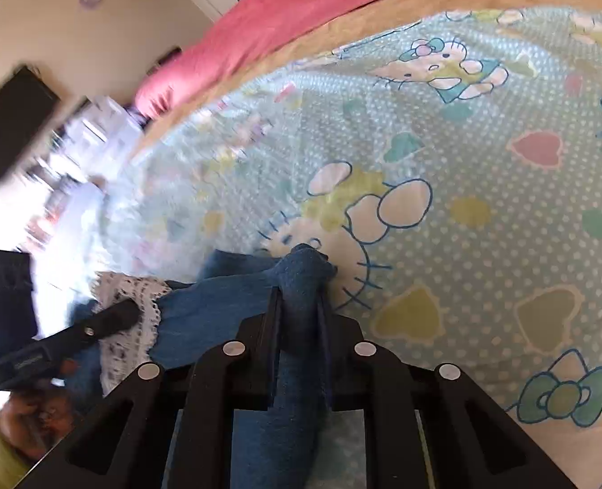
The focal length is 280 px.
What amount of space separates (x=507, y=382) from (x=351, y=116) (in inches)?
8.18

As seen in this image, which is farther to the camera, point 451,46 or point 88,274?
point 88,274

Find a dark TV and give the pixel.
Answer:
(5, 123)

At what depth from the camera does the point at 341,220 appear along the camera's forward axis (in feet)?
0.526

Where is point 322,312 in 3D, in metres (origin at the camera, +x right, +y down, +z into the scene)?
(0.008, 0.026, 0.103)

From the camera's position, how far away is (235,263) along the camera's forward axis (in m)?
0.172

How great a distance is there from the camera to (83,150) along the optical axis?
1.144 metres

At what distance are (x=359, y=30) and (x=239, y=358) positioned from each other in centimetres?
42.2

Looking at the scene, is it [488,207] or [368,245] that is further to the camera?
[368,245]

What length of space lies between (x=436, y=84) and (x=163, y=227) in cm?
32.9

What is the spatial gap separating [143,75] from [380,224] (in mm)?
2564

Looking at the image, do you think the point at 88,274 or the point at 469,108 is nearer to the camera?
the point at 469,108

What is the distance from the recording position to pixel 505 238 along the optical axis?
10.0 cm

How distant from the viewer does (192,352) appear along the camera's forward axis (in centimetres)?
14.0

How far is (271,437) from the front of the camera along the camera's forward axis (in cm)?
9.9

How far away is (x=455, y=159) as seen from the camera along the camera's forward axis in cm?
13.5

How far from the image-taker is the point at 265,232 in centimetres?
19.8

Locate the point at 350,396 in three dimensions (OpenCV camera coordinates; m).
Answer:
(0.013, 0.042, 0.066)
